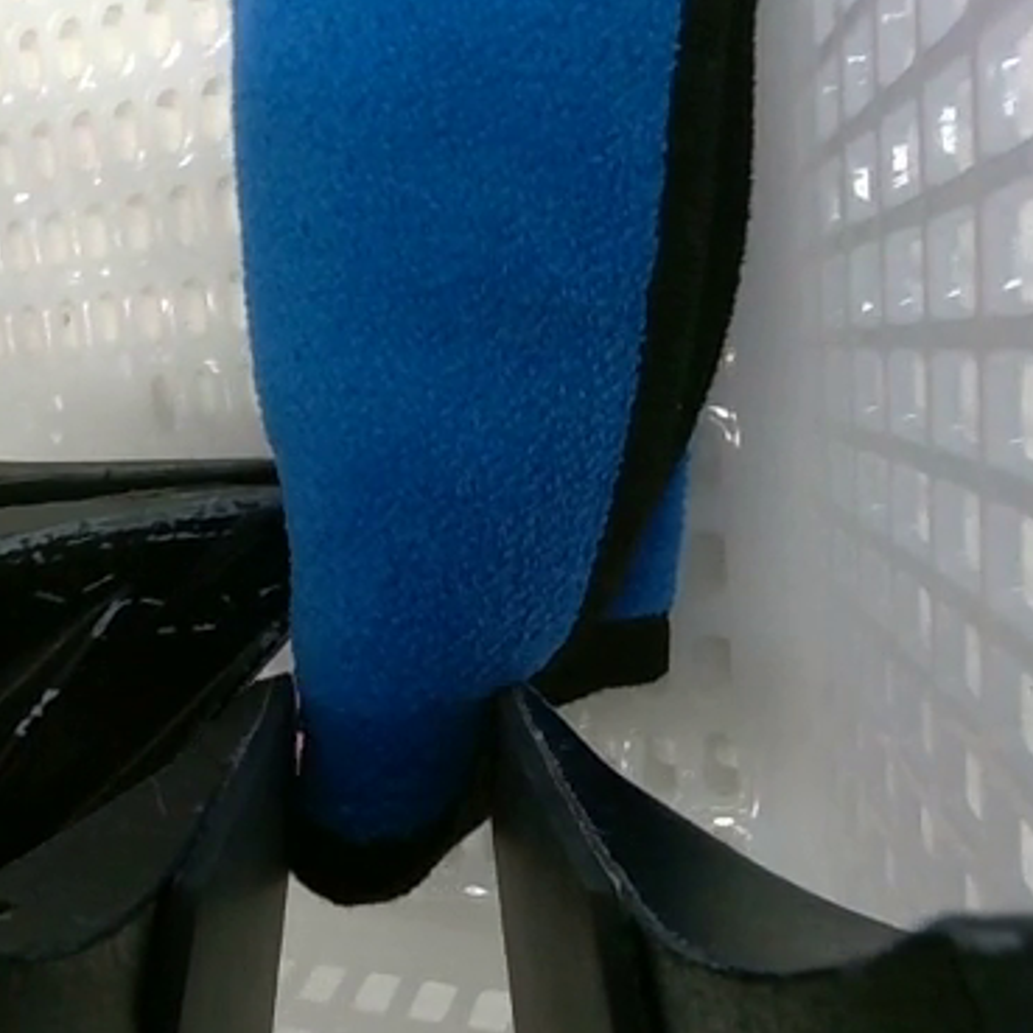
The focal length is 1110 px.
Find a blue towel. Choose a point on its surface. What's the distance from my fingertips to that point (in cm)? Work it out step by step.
Where the fingertips would meet: pixel (390, 701), depth ≈ 14.9 cm
Blue towel: pixel (494, 76), depth ≈ 11.7 cm
Ahead = object depth - fingertip depth = 11.7 - 14.9 = -3.2 cm
Right of the fingertips ≈ 1.1 cm
Down from the fingertips ≈ -7.1 cm
Total distance = sqrt(ahead^2 + right^2 + down^2) = sqrt((-3.2)^2 + 1.1^2 + (-7.1)^2) = 7.9 cm
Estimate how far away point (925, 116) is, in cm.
14.4
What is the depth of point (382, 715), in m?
0.13
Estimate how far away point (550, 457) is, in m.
0.12
